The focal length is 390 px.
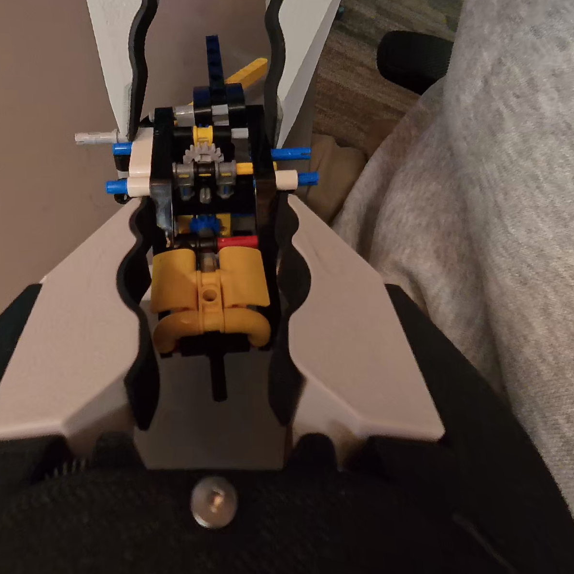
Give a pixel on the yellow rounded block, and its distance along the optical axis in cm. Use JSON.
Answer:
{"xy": [209, 295], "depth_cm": 13.0}

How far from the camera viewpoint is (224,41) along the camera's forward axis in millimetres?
270

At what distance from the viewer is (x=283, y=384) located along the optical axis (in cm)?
8.2

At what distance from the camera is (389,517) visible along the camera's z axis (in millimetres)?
56

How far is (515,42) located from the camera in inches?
5.85

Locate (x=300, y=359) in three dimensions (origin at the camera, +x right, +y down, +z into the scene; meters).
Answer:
(0.001, 0.013, 0.078)

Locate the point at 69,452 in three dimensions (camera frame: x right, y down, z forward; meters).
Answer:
(-0.036, 0.027, 0.062)

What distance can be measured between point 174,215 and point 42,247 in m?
0.069

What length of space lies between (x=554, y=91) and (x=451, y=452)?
0.442 feet

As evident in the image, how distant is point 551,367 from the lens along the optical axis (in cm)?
11.6

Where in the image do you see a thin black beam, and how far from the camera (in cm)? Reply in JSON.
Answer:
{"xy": [212, 59], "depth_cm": 17.8}

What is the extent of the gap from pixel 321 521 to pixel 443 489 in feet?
0.066

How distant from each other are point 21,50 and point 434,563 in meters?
0.274

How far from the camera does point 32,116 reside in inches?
6.93

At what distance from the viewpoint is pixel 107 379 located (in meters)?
0.068

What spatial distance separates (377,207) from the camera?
0.794 ft
